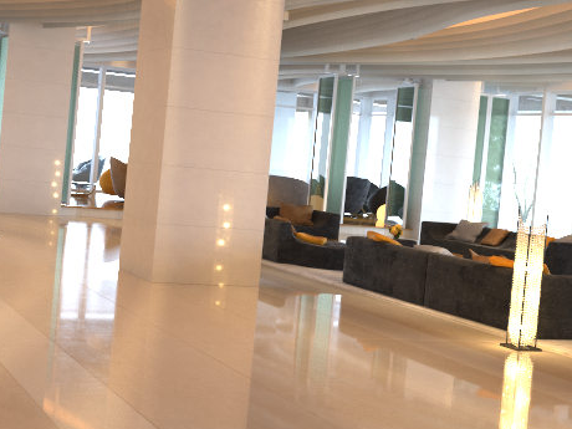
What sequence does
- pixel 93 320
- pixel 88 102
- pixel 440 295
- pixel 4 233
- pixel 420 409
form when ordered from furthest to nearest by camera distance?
pixel 88 102, pixel 4 233, pixel 440 295, pixel 93 320, pixel 420 409

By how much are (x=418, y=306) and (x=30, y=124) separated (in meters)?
11.1

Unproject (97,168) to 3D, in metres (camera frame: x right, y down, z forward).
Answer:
(-4.94, -1.21, 28.73)

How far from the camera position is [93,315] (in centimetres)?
903

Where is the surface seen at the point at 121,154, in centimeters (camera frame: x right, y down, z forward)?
(-439, -159, 2919)

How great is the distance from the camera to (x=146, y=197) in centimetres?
1203

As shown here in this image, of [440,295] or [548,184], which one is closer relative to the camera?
[440,295]

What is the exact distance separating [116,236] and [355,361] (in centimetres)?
978

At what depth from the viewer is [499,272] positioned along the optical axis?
10.5m

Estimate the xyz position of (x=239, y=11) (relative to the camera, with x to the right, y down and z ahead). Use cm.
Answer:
(-50, -219, 1184)

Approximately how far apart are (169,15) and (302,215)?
27.5 feet

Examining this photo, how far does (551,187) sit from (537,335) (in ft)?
49.2

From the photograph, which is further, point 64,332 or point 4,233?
point 4,233

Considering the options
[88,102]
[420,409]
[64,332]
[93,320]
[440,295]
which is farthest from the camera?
[88,102]

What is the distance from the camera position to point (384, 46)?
20.9 meters

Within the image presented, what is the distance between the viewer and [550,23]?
1619 centimetres

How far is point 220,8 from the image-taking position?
11750 mm

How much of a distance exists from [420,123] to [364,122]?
758 cm

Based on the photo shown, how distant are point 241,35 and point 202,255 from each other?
95.2 inches

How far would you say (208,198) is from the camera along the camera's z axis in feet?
38.9

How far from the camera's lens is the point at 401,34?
17655 mm

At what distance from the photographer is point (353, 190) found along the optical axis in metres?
27.3

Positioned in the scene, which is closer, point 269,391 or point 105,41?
point 269,391
